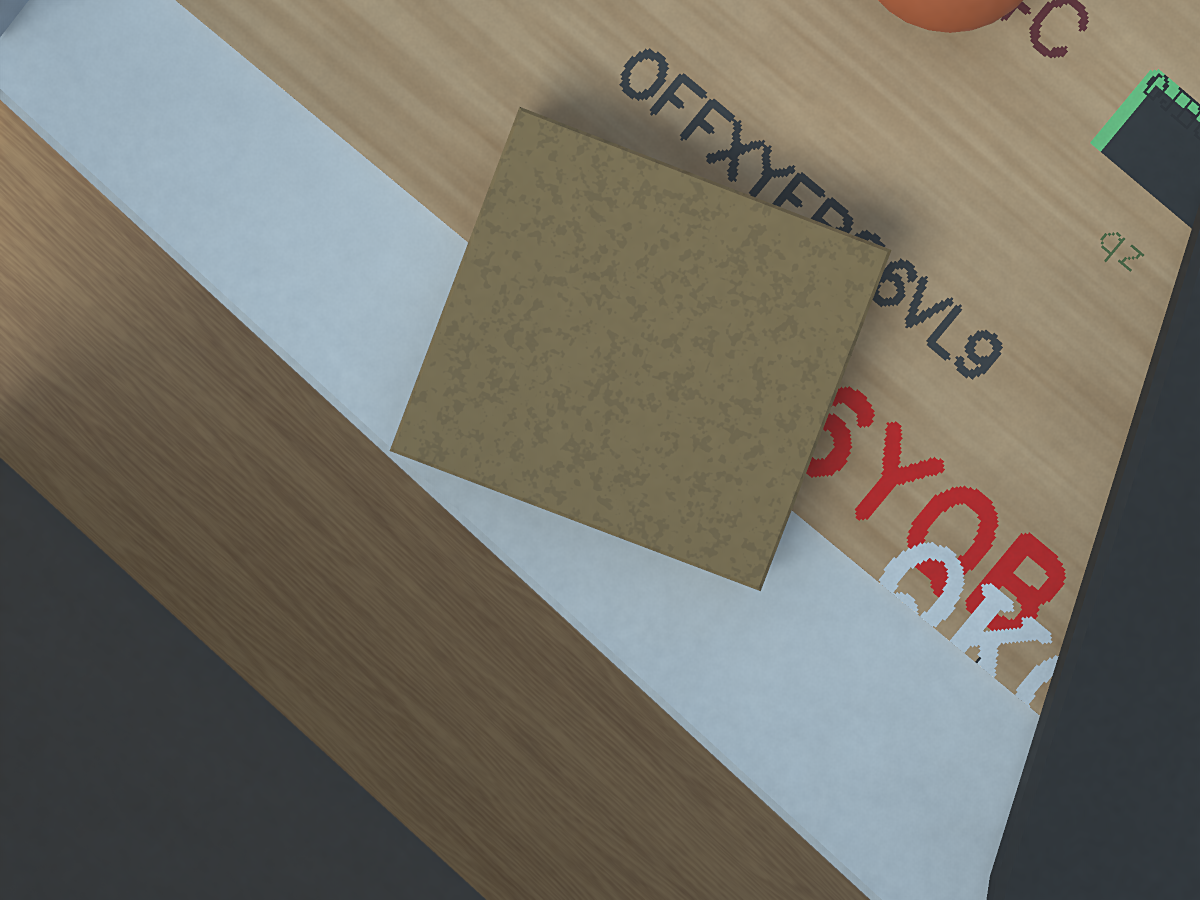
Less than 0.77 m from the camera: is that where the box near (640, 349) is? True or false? true
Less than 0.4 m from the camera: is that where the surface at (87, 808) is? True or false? false
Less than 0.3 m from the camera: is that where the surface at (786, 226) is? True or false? false
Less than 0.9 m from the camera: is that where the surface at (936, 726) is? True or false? true
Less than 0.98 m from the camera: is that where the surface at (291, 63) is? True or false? true
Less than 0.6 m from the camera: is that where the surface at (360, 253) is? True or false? true
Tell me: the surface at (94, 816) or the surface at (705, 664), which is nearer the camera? surface at (705, 664)
